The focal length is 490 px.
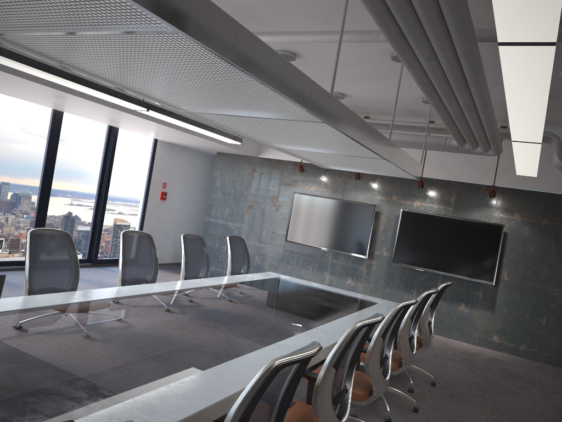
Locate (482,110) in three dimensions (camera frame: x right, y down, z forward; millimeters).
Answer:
(1789, -889, 4318)

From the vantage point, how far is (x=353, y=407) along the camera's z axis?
4.35m

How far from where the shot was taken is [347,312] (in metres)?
4.74

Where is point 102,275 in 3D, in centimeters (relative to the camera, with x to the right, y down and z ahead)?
(-301, 108, 819)

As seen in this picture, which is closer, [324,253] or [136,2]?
[136,2]

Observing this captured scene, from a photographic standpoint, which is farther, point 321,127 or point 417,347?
point 417,347

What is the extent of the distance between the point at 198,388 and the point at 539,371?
20.0 feet

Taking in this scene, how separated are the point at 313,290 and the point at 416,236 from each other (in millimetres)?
3050

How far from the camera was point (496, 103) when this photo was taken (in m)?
5.98

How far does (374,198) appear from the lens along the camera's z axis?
8.58 meters

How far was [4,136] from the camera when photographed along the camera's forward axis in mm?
7105

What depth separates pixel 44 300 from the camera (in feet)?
11.0

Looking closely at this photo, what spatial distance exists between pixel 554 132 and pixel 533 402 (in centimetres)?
377

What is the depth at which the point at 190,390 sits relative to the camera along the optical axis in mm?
2271

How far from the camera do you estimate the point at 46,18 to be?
2.15 m

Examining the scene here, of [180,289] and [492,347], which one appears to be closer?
[180,289]

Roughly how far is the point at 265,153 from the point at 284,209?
3.91 feet

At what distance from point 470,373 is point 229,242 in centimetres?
343

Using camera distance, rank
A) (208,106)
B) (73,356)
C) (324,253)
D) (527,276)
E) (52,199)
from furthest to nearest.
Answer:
(324,253)
(52,199)
(527,276)
(208,106)
(73,356)

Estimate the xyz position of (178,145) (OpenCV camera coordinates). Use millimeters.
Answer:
(-2191, -1384, 10361)

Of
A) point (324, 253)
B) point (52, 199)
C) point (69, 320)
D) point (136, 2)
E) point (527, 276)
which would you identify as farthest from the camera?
point (324, 253)

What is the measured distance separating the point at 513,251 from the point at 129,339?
648cm

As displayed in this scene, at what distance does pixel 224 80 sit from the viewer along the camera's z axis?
9.02ft
